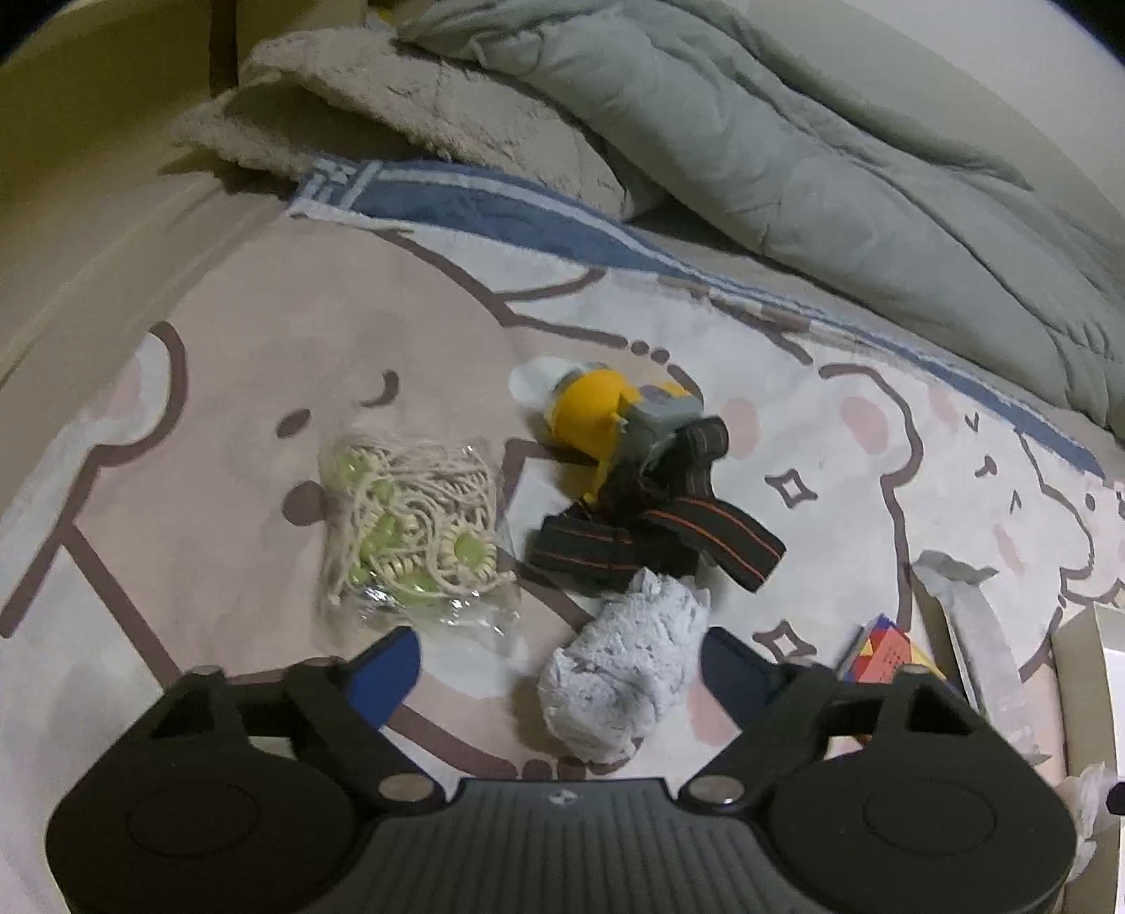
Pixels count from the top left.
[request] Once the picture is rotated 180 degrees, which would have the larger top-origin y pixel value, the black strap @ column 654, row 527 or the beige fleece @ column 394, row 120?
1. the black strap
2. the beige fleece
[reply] 2
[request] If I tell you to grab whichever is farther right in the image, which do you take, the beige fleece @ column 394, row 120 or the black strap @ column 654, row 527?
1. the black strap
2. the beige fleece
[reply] 1
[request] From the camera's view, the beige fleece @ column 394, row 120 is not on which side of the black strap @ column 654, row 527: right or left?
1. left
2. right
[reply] 2
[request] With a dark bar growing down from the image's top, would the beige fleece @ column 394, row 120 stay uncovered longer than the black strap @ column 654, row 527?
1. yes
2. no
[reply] 2
